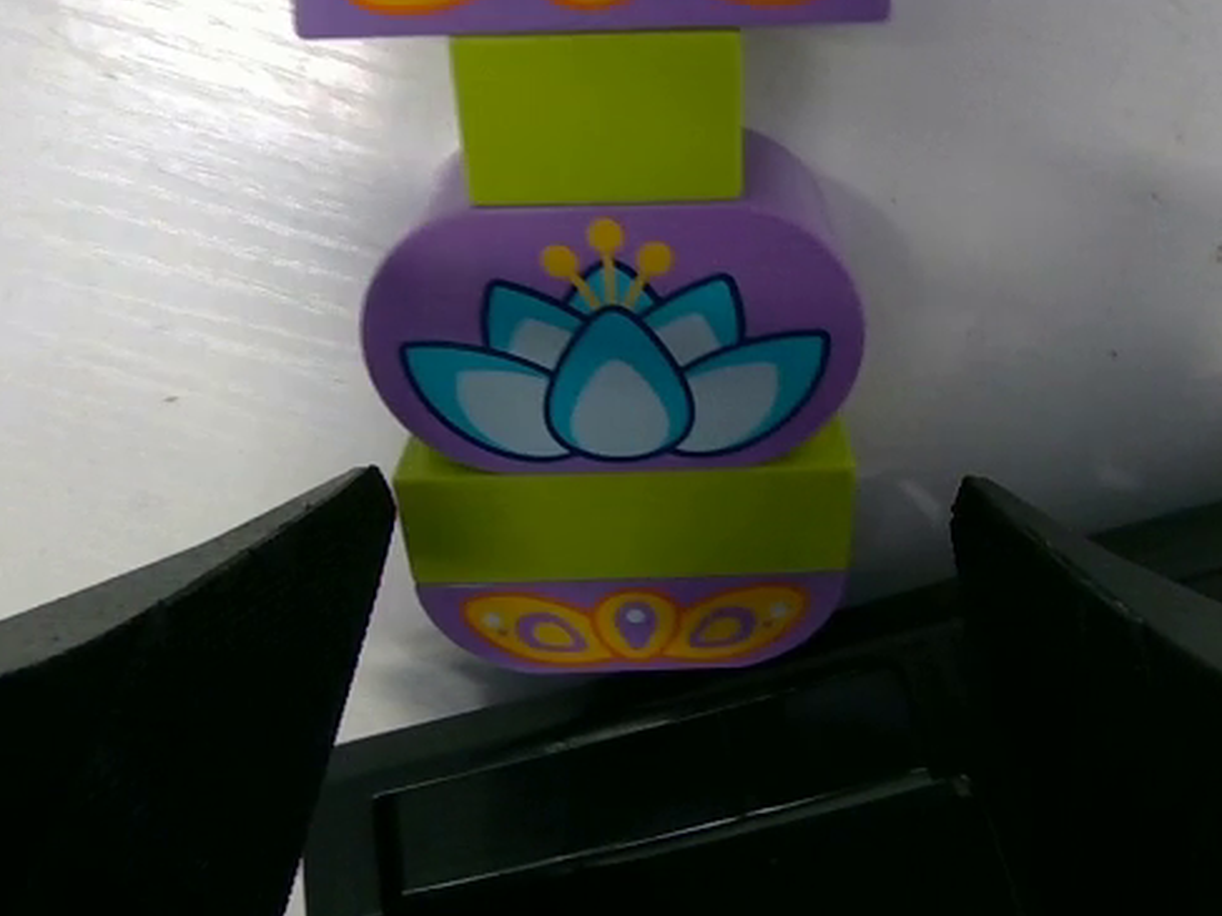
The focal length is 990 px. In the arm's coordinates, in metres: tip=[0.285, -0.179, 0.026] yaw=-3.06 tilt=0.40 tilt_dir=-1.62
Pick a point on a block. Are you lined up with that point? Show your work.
Block: pixel (613, 116)
Spot straight below the gripper: (667, 489)
Error right in the image ~ -0.005 m
Error up in the image ~ 0.060 m
Image right, in the arm's axes = (cos(yaw), sin(yaw)) = (cos(-3.06), sin(-3.06)) = (-0.997, -0.082)
Image up, in the arm's axes = (-sin(yaw), cos(yaw)) = (0.082, -0.997)
Move = error right * image right + error up * image up = -0.005 * (-0.997, -0.082) + 0.060 * (0.082, -0.997) = (0.010, -0.059) m
New position = tip + move = (0.285, -0.179) + (0.010, -0.059) = (0.295, -0.238) m
Distance to move = sqrt(0.010**2 + (-0.059)**2) = 0.060 m
Lined up (within 0.02 m)? 0.060 >= 0.02, so no
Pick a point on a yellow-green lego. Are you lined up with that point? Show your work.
Yellow-green lego: pixel (774, 518)
Spot straight below the gripper: (667, 489)
Error right in the image ~ 0.015 m
Error up in the image ~ 0.004 m
Image right, in the arm's axes = (cos(yaw), sin(yaw)) = (cos(-3.06), sin(-3.06)) = (-0.997, -0.082)
Image up, in the arm's axes = (-sin(yaw), cos(yaw)) = (0.082, -0.997)
Move = error right * image right + error up * image up = 0.015 * (-0.997, -0.082) + 0.004 * (0.082, -0.997) = (-0.015, -0.005) m
New position = tip + move = (0.285, -0.179) + (-0.015, -0.005) = (0.270, -0.184) m
Distance to move = sqrt((-0.015)**2 + (-0.005)**2) = 0.016 m
Lined up (within 0.02 m)? 0.016 < 0.02, so yes
